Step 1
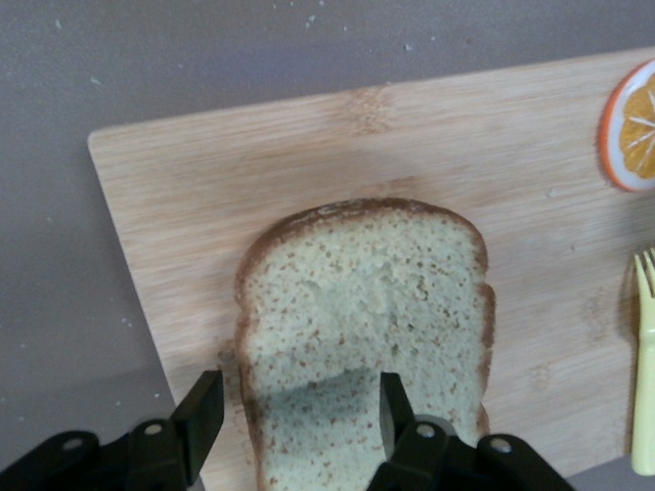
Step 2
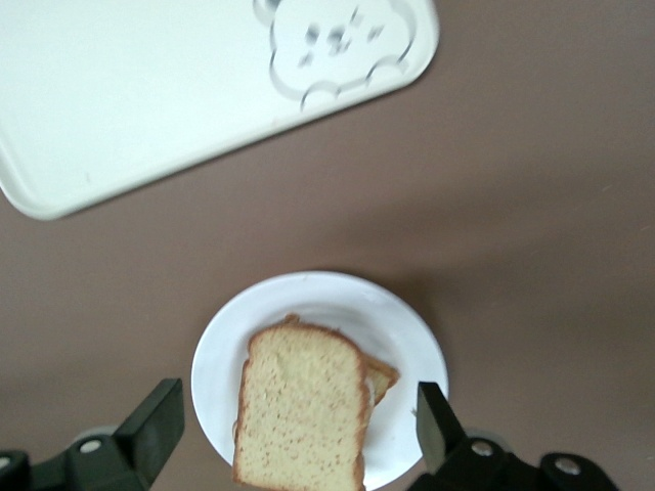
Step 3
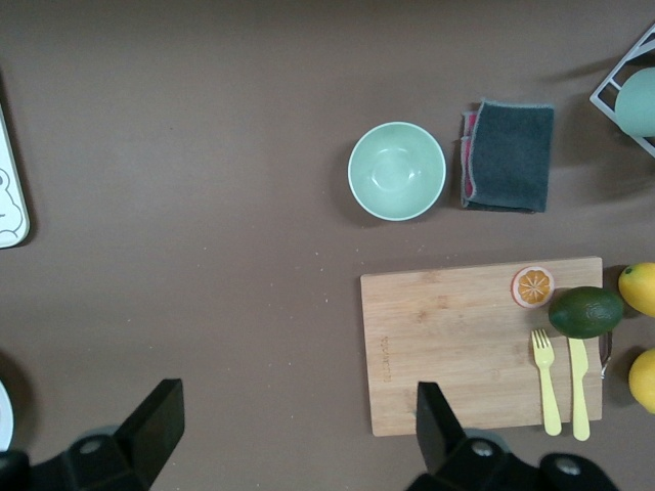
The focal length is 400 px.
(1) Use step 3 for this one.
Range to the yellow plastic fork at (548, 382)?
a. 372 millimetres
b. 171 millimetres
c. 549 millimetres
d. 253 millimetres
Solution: c
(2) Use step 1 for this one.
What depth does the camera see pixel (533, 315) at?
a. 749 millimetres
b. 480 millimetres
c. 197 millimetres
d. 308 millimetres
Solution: c
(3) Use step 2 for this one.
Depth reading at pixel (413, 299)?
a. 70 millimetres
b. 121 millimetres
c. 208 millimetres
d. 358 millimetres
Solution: d
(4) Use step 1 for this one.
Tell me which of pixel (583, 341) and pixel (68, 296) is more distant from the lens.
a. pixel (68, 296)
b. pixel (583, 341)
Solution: b
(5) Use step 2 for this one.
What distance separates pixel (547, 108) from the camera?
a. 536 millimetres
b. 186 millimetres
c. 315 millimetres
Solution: c
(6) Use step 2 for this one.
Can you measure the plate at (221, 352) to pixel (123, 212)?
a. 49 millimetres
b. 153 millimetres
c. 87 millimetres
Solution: b
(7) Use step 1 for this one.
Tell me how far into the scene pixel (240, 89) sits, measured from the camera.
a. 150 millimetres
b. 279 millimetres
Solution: a
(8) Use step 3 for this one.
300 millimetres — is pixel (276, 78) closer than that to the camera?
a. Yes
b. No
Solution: b
